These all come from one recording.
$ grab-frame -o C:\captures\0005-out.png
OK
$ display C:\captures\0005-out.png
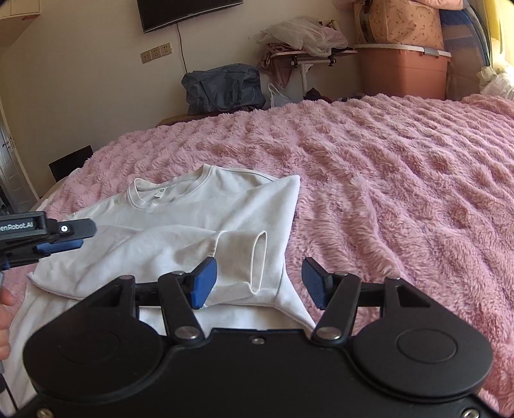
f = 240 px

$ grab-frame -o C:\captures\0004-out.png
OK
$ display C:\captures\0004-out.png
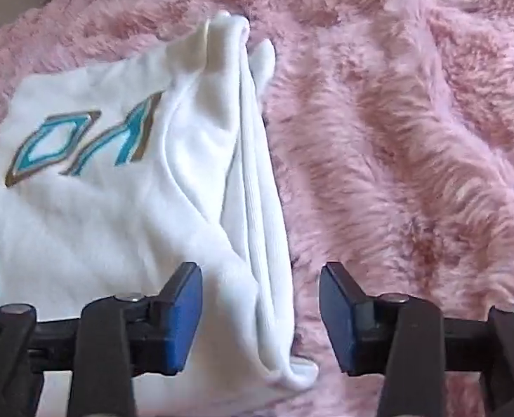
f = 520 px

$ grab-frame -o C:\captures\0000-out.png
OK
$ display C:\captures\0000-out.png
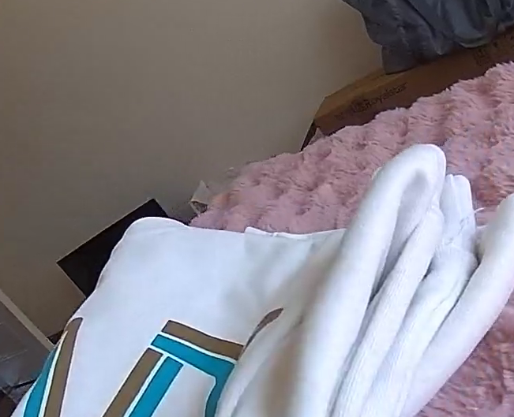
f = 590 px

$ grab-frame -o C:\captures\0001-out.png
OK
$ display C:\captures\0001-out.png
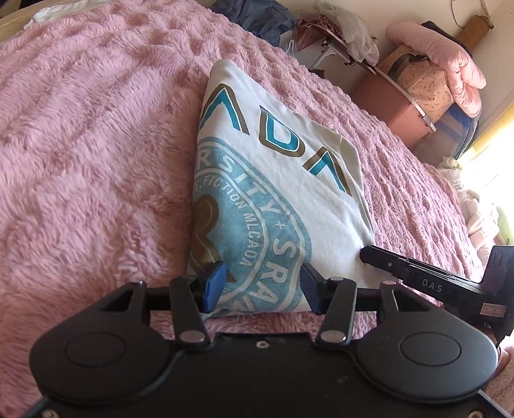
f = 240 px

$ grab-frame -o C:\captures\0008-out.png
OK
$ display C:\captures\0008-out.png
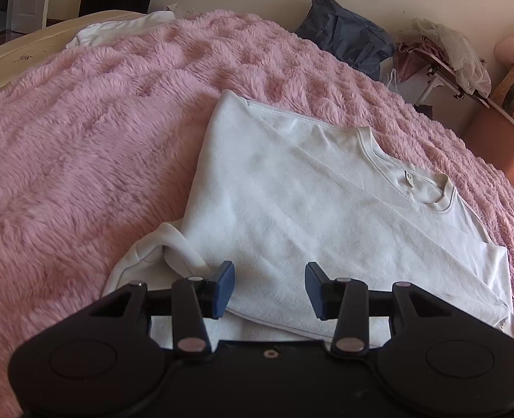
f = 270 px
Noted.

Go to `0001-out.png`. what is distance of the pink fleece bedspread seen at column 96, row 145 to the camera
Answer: 149 mm
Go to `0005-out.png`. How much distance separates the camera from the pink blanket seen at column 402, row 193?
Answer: 313 mm
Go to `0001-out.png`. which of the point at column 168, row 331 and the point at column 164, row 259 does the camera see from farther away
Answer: the point at column 164, row 259
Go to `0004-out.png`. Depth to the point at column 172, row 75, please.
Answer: 355 mm
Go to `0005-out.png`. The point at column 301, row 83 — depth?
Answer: 1469 mm
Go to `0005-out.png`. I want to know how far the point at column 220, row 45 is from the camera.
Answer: 1376 mm
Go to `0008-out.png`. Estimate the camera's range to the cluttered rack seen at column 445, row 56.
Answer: 924 mm
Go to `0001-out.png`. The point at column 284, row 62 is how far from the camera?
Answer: 665 mm
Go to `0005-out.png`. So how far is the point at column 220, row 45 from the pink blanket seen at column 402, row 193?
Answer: 1612 mm
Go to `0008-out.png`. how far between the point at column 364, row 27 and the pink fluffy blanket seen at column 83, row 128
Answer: 1434 mm
